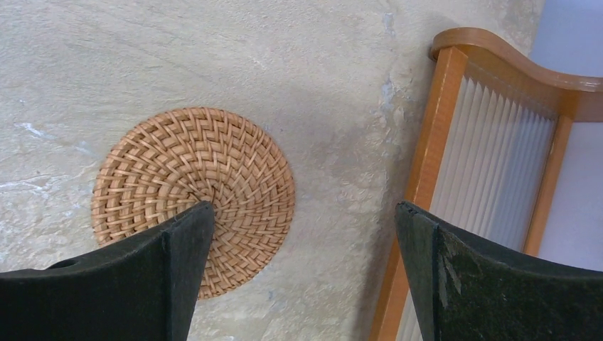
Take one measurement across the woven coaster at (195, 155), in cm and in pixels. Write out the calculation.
Physical size ≈ 9.9 cm
Opposite edges: (112, 149), (282, 240)
Apparent size = sqrt((282 - 112)^2 + (240 - 149)^2) = 193 px
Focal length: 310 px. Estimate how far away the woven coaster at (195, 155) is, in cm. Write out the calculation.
Depth = focal length * physical size / apparent size = 310 * 9.9 / 193 = 15.9 cm
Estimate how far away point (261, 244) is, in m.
0.176
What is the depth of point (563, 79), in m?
0.217
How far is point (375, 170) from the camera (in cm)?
21.2
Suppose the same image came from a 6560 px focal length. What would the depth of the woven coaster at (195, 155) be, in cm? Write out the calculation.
Depth = focal length * physical size / apparent size = 6560 * 9.9 / 193 = 336.5 cm
